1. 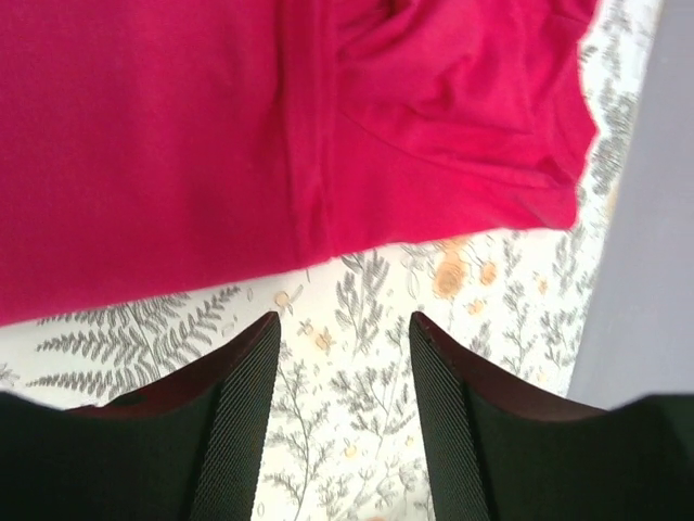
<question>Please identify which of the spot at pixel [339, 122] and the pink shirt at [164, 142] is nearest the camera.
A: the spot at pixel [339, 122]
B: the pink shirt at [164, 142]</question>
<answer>B</answer>
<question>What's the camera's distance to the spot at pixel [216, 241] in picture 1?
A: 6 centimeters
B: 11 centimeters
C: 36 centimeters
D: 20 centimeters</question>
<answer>D</answer>
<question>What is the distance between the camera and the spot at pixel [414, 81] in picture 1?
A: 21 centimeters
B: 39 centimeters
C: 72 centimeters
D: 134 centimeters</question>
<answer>A</answer>
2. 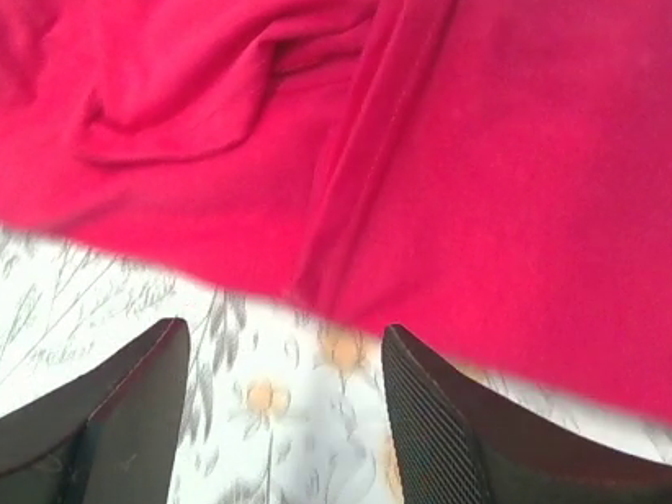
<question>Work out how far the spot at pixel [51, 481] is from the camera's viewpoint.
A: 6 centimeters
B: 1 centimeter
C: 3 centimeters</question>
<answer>A</answer>
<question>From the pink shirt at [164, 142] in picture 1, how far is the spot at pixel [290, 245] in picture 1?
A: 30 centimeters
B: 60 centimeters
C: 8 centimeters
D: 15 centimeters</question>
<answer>C</answer>
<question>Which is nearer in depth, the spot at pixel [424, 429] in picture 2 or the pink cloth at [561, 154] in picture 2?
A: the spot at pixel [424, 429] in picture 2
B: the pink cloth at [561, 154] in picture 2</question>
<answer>A</answer>
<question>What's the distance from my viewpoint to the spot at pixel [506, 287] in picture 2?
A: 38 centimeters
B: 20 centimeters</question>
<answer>B</answer>
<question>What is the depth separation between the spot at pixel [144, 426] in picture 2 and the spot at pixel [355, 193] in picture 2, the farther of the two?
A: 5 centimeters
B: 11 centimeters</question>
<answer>B</answer>
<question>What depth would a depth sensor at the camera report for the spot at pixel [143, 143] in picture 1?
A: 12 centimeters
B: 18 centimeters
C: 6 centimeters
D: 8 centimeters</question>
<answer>B</answer>
